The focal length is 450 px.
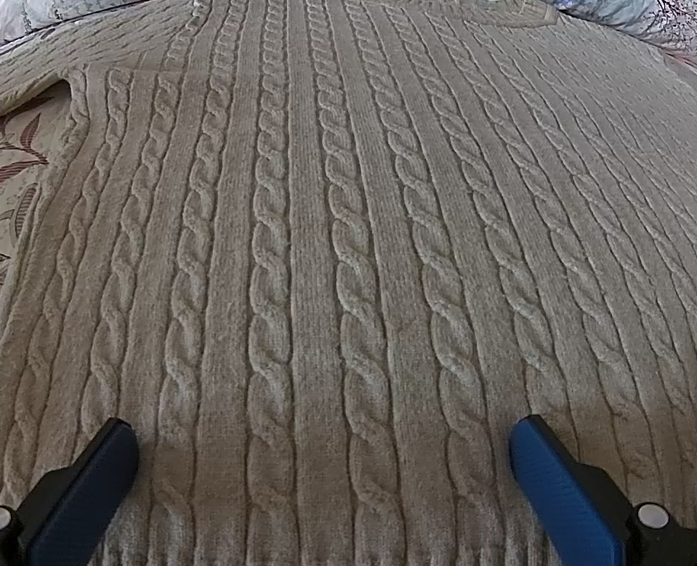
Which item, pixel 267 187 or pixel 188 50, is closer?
pixel 267 187

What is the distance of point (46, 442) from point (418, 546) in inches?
4.07

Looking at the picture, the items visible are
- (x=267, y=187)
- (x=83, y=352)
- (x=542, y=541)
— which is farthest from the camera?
(x=267, y=187)

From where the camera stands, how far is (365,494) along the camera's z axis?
9.8 centimetres

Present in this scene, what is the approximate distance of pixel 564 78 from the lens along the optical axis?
0.810ft

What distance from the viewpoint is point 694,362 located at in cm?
12.1

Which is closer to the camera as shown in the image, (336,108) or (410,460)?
(410,460)

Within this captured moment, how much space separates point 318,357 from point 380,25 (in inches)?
9.74

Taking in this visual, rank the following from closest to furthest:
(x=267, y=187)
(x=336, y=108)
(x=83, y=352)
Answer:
(x=83, y=352)
(x=267, y=187)
(x=336, y=108)

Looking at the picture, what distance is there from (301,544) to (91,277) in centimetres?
10.7

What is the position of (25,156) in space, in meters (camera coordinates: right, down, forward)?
(-0.175, -0.072, 0.190)

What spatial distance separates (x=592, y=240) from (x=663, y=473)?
8.9 cm

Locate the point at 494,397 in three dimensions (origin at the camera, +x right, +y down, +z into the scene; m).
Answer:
(0.040, 0.031, 0.114)

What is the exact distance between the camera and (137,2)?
323 mm

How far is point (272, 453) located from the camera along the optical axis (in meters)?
0.10

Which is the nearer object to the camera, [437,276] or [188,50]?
[437,276]

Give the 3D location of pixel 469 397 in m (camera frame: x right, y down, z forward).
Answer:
(0.033, 0.030, 0.114)

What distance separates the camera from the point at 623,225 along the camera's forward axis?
159 mm

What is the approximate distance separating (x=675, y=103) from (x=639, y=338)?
257mm

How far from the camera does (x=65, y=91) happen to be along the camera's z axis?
0.23m

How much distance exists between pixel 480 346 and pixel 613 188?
11.5 centimetres

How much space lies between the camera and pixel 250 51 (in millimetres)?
236

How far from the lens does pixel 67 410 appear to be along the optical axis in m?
0.10
